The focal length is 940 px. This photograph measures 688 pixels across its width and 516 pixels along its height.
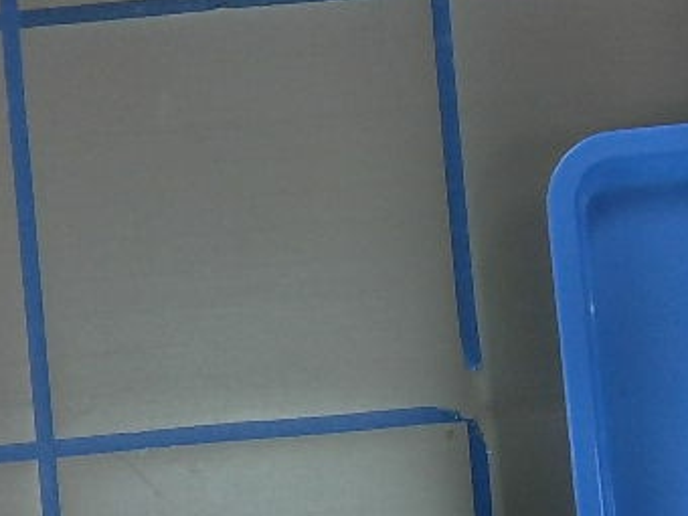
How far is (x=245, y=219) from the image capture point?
20.95 inches

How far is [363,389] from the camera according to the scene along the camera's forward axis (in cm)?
51.8

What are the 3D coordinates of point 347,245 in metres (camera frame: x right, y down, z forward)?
(0.002, -0.007, 0.526)

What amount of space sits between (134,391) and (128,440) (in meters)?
0.03

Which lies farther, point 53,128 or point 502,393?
point 53,128

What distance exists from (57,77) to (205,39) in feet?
0.28

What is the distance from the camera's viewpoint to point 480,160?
0.52m

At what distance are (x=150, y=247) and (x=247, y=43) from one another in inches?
4.98

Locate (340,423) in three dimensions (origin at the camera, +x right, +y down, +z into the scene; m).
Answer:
(-0.002, 0.092, 0.518)

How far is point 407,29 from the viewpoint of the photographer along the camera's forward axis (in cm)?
53.4

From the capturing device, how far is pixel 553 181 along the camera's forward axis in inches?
19.29

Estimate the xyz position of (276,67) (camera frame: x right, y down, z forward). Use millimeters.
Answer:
(-37, -106, 538)

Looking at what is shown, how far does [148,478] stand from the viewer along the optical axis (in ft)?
1.72

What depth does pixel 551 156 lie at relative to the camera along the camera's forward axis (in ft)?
1.71

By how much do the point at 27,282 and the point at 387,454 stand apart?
0.22 meters

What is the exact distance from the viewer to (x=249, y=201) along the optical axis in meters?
0.53

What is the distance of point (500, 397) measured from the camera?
1.678 feet

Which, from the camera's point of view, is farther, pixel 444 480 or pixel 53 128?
pixel 53 128

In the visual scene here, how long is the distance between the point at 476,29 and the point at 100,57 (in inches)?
8.31

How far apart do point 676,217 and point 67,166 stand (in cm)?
34.1
